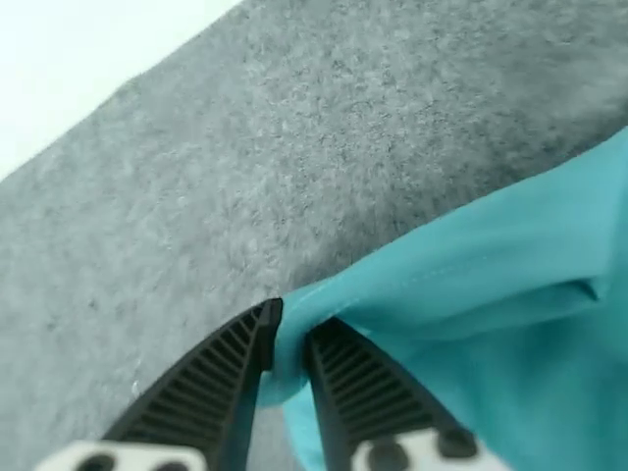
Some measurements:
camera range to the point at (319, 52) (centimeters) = 23.7
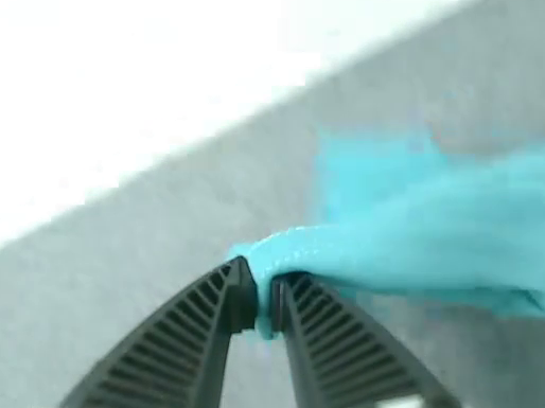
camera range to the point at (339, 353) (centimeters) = 9.5
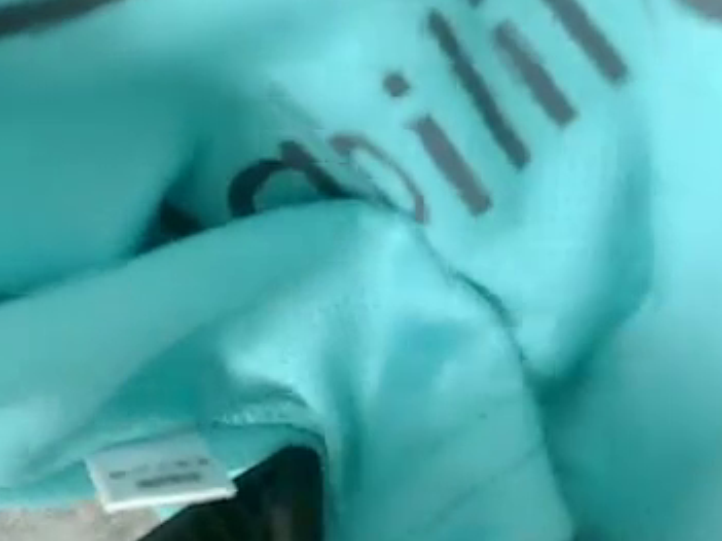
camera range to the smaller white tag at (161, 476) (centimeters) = 10.8
